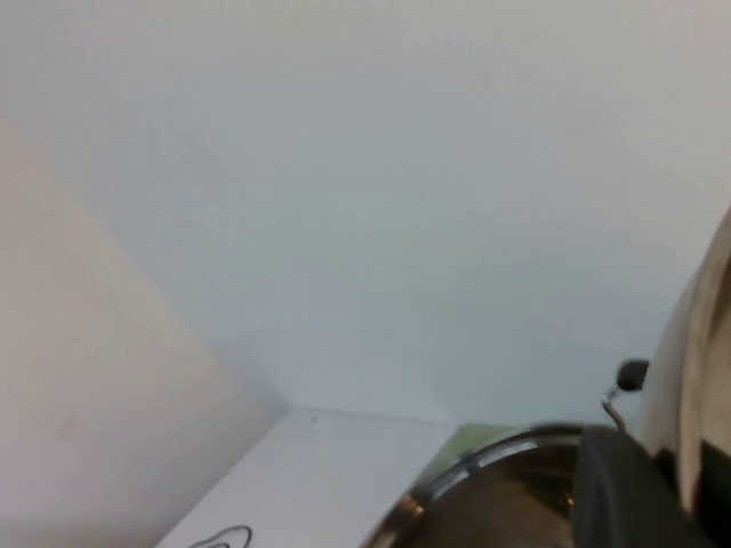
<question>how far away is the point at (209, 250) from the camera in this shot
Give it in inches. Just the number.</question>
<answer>39</answer>
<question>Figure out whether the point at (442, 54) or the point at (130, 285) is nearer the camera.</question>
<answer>point at (442, 54)</answer>
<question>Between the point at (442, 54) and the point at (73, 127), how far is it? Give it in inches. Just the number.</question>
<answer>29</answer>
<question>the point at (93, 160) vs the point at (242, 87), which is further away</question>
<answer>point at (93, 160)</answer>
